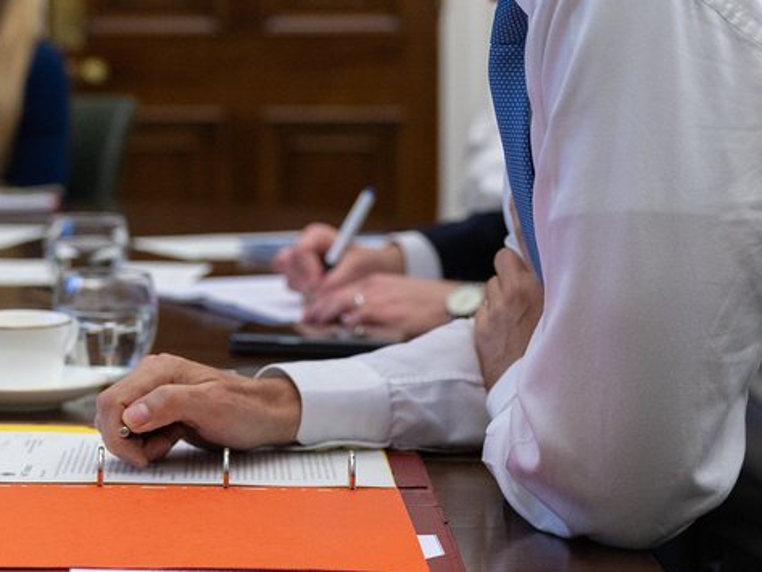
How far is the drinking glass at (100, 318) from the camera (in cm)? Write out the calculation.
Endpoints: (120, 266), (120, 371)
True span ≈ 8.8 cm
Span in the image = 371 − 266 = 105 px
Focal length ≈ 1830 px
Distance from the camera = focal length × true span / span in the image = 1830 × 8.8 / 105 = 153.4 cm
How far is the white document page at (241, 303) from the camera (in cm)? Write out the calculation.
Endpoints: (192, 299), (302, 299)
True span ≈ 11.8 cm
Span in the image = 302 − 192 = 110 px
Distance from the camera = focal length × true span / span in the image = 1830 × 11.8 / 110 = 196.3 cm
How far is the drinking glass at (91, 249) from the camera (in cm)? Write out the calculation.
Endpoints: (44, 249), (129, 249)
True span ≈ 9.7 cm
Span in the image = 129 − 44 = 85 px
Distance from the camera = focal length × true span / span in the image = 1830 × 9.7 / 85 = 208.8 cm
